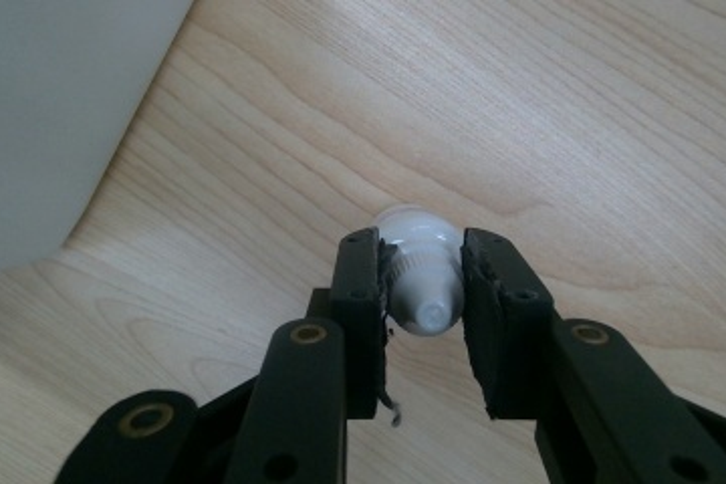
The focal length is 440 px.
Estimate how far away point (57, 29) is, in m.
0.104
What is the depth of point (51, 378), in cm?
17.8
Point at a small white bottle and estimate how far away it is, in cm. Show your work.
Position in the image: (422, 275)
Opposite edges: (391, 275), (460, 262)
Apparent span = √((460 - 391)² + (275 - 262)²) = 70 px
Physical span ≈ 1.6 cm
Distance = focal length × physical span / apparent span = 440 × 1.6 / 70 = 10.1 cm
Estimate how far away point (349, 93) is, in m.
0.155
